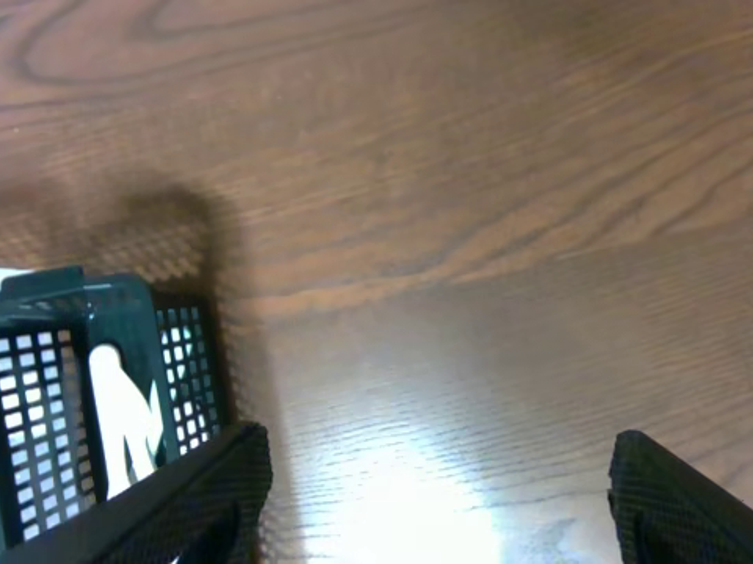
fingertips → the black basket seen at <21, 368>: 37.3 centimeters.
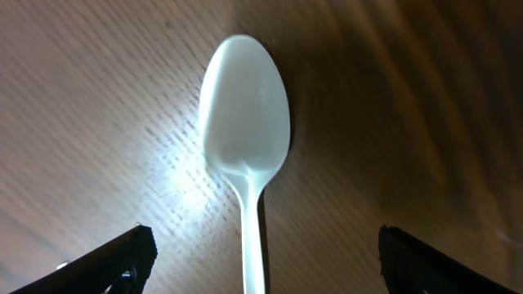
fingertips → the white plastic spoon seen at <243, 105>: 5.3 centimeters.
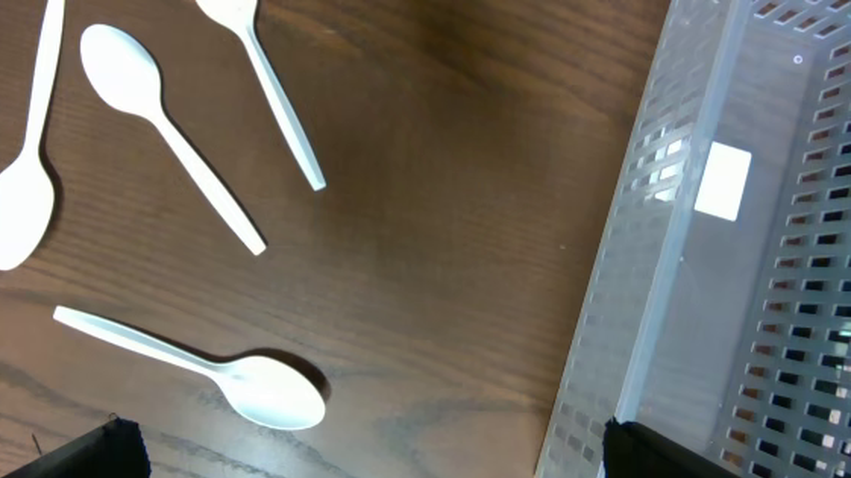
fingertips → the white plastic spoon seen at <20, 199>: 28.1 centimeters.
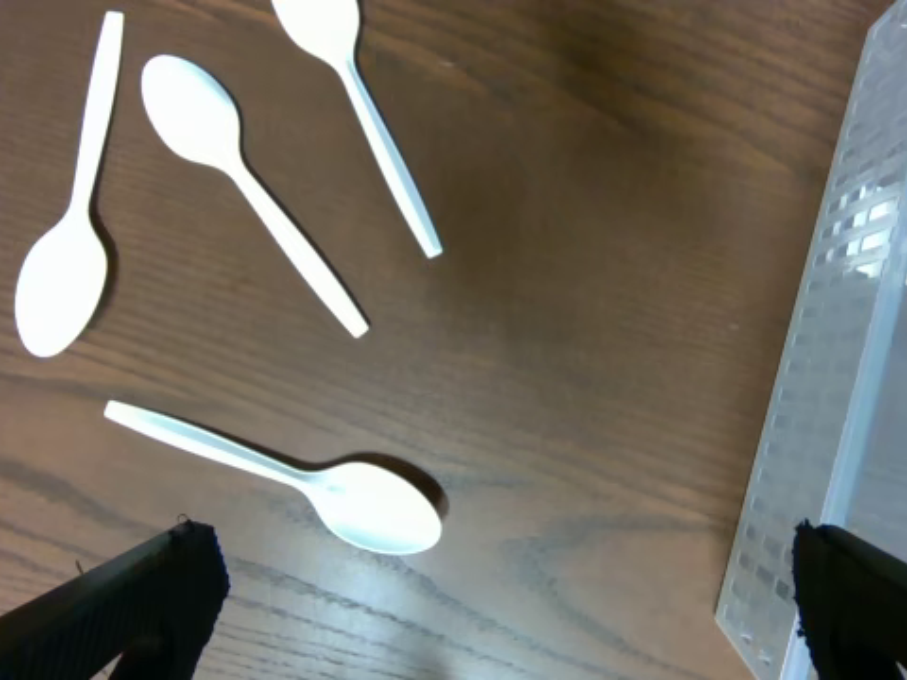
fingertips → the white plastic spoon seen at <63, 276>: 28.2 centimeters.
